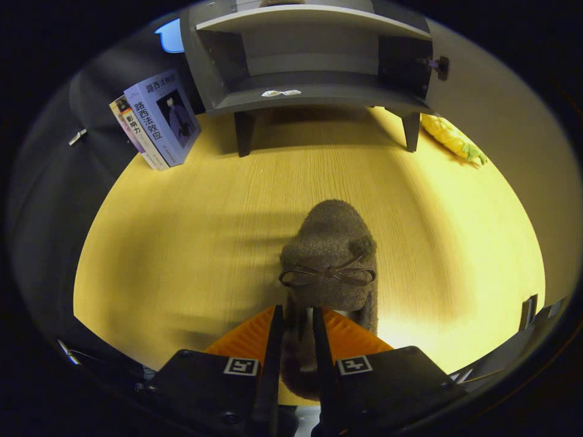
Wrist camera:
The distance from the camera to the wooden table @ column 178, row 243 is 25.2 centimeters.
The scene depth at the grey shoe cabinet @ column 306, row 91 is 23.7 centimeters.
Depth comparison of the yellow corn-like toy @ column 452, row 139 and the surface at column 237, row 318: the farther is the yellow corn-like toy @ column 452, row 139.
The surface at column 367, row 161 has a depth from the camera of 31.6 centimeters.
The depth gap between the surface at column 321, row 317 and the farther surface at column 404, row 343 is 3.5 centimeters.
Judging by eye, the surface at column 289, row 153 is 34.3 centimeters from the camera.
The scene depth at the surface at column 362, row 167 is 30.7 centimeters.
